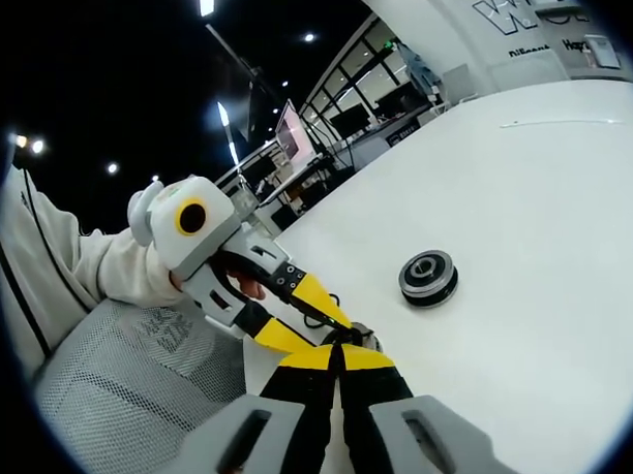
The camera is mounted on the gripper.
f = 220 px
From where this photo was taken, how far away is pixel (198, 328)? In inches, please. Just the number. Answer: 10
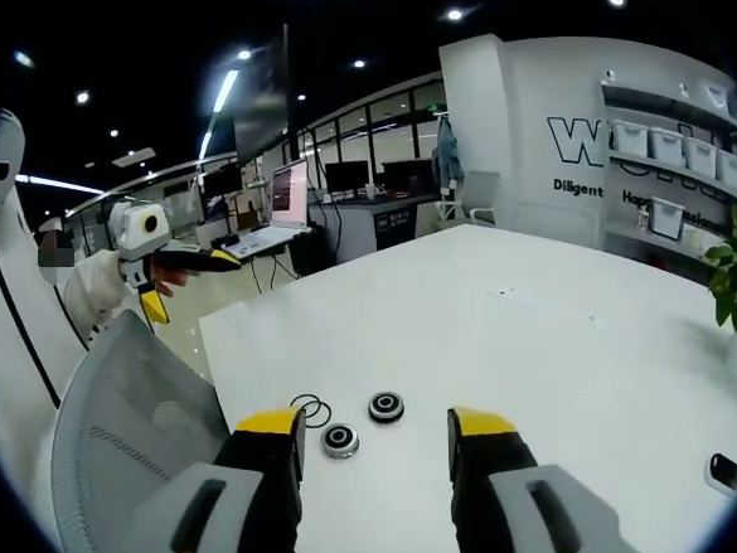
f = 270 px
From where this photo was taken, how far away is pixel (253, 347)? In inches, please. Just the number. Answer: 18
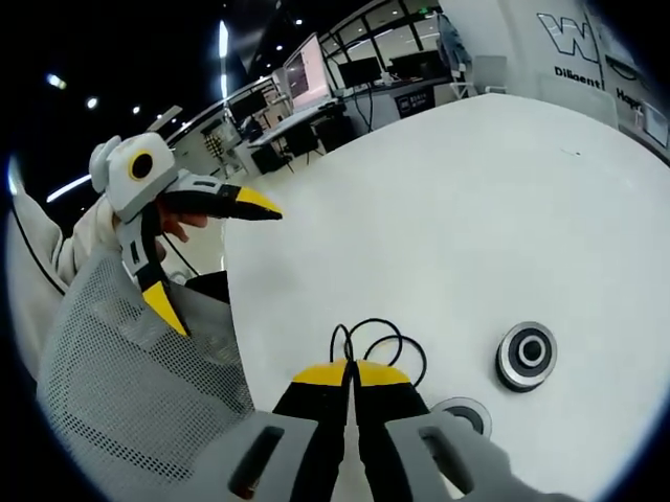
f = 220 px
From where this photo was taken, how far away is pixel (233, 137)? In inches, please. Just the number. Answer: 192
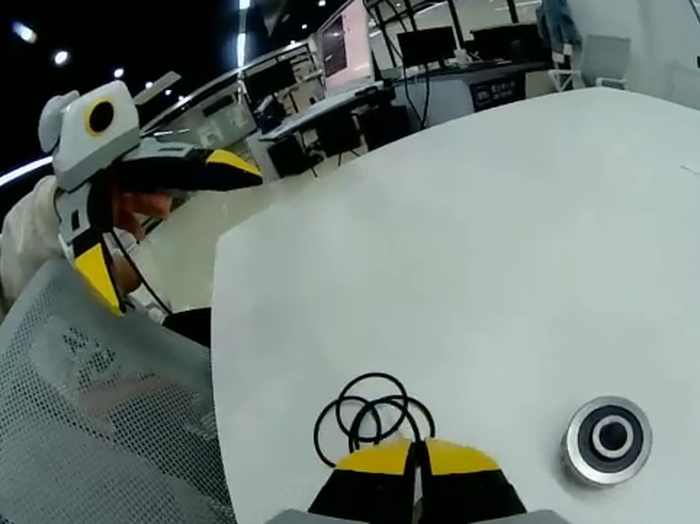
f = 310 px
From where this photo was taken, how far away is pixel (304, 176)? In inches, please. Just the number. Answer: 138
